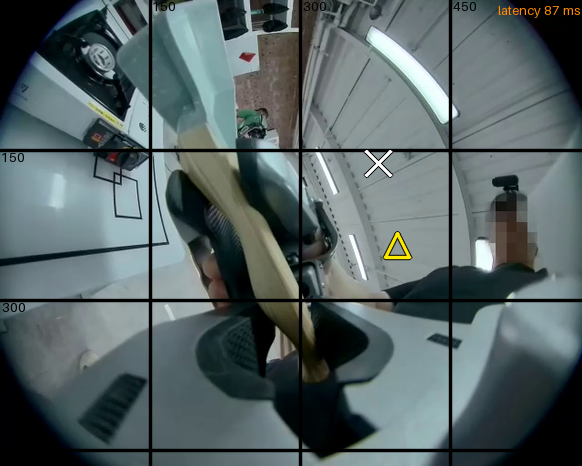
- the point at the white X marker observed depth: 1.7 metres
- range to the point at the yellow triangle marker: 1.9 metres
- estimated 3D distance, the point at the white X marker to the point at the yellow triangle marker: 1.4 metres
